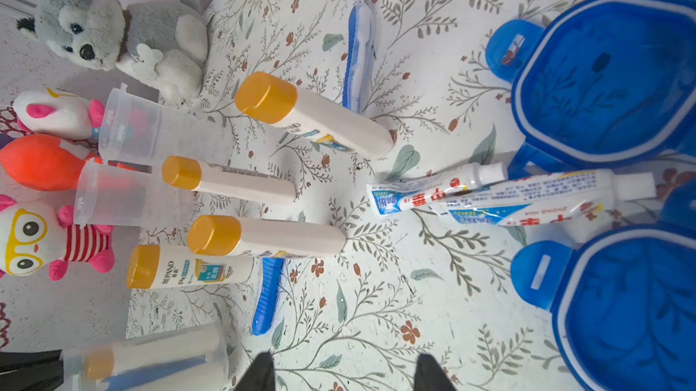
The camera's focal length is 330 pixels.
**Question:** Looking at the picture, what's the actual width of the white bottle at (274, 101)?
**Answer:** 2.6 cm.

